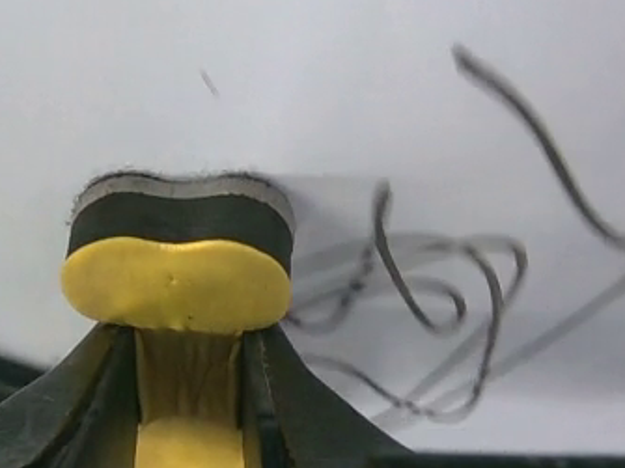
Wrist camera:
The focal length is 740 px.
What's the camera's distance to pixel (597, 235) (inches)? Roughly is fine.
5 in
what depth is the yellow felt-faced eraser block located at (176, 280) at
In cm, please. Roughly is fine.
11 cm
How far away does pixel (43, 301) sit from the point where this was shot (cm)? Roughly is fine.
15 cm
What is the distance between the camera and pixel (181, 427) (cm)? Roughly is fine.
13 cm
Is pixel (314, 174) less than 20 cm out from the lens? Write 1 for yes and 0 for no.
1
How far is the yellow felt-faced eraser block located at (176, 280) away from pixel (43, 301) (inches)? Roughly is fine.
2 in
